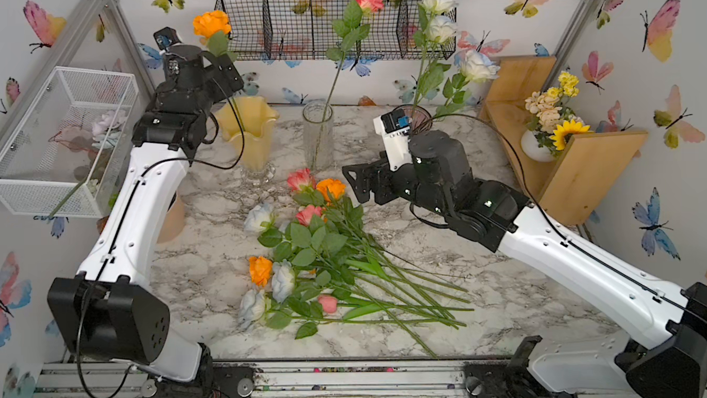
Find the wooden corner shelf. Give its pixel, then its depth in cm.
(552, 186), 85.9 cm
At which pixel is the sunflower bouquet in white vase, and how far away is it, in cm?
(546, 113), 88.5 cm
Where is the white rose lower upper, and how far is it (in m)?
(283, 279), 0.835 m
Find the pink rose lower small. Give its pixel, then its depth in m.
(330, 304), 0.833 m
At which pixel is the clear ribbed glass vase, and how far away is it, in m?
(317, 117), 0.982 m
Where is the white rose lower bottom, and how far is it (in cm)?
(251, 307), 79.6 cm
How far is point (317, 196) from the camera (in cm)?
97.7
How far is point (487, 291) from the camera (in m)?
0.875
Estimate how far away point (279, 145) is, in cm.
113.7
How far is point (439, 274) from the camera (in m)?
0.893
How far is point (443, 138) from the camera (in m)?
0.543
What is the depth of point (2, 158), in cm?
60.9
